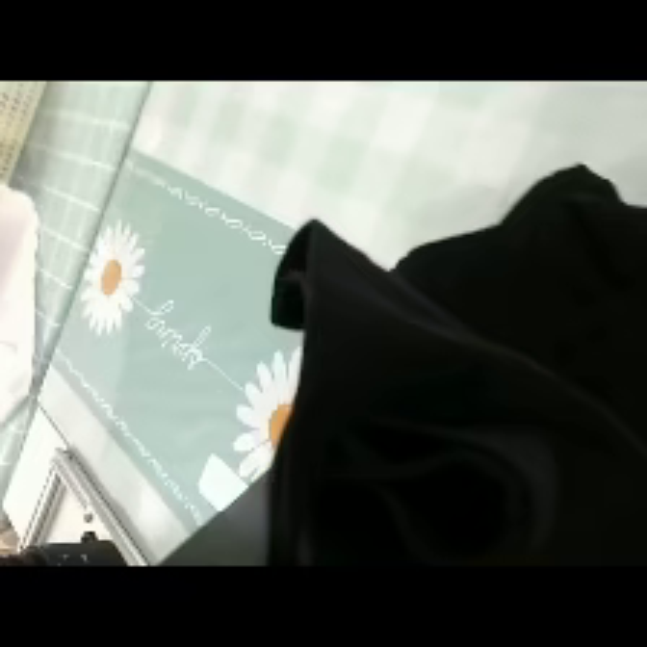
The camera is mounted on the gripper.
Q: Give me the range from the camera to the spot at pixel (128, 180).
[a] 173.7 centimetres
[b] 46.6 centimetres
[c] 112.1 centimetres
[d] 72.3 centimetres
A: d
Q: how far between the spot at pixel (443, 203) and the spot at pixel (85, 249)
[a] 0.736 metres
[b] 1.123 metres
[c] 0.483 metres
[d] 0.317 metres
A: c
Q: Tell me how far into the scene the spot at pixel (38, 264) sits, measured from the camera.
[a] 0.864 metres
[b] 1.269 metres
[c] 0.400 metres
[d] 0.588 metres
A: a
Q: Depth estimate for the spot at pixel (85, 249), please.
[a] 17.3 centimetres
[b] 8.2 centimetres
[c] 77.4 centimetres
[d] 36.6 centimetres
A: c
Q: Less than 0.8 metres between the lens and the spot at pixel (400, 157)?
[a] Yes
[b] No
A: a
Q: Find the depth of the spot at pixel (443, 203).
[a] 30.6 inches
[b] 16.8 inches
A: b
